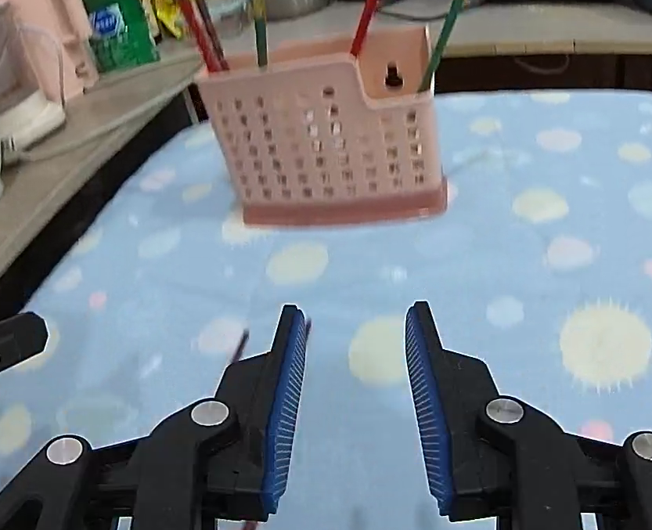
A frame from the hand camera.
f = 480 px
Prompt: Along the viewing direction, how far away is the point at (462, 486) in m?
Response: ~0.069m

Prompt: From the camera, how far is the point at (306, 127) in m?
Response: ~0.360m

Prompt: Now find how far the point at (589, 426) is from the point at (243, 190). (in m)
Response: ~0.331m

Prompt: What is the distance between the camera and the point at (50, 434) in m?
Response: ~0.307m

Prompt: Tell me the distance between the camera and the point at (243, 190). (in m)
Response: ~0.424m

